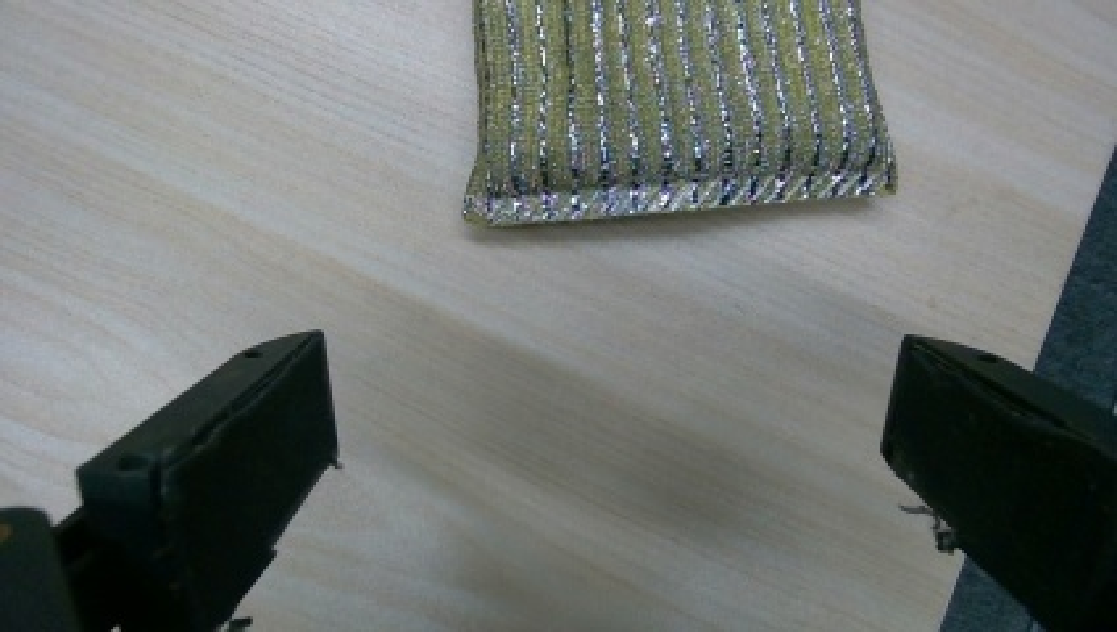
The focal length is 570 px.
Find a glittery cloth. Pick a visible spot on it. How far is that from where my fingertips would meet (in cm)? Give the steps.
Where the fingertips would meet: pixel (602, 359), depth ≈ 11.2 cm
Glittery cloth: pixel (667, 106), depth ≈ 13.1 cm
Ahead = object depth − fingertip depth = 13.1 − 11.2 = 1.9 cm
Right of the fingertips ≈ 1.7 cm
Down from the fingertips ≈ -5.7 cm
Total distance = √(ahead² + right² + down²) = √(1.9² + 1.7² + (-5.7)²) = 6.2 cm
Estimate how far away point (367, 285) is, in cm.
13.3
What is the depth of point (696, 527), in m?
0.13
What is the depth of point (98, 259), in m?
0.13
